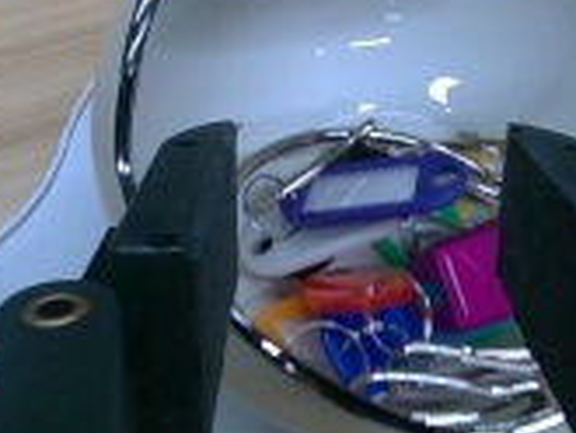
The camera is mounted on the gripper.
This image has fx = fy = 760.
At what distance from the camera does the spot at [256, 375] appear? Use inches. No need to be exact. 5
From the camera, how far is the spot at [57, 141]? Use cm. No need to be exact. 23
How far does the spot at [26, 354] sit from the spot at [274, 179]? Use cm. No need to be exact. 12
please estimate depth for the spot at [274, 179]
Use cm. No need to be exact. 19
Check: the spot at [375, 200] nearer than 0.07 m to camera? no
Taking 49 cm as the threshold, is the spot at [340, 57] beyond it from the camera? no
